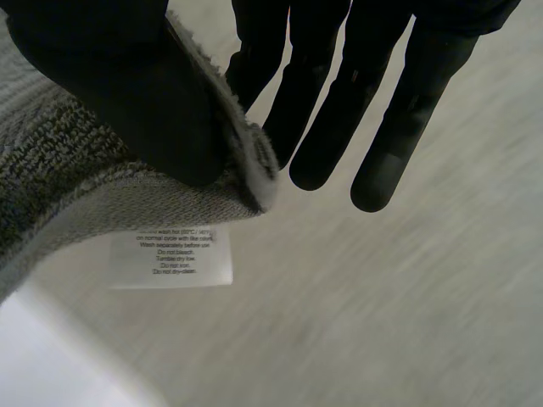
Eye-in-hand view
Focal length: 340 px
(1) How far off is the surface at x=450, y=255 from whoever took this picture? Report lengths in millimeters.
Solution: It's roughly 641mm from the lens.
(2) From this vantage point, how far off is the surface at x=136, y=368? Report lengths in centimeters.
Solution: Around 56.5cm.
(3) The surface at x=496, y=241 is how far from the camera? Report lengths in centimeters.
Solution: I'd estimate 65.4cm.
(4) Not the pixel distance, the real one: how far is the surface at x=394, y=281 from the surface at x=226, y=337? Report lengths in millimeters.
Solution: It's about 326mm.
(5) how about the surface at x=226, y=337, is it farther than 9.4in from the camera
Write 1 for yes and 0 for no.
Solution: 1
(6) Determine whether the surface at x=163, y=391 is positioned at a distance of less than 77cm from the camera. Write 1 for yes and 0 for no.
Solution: 1
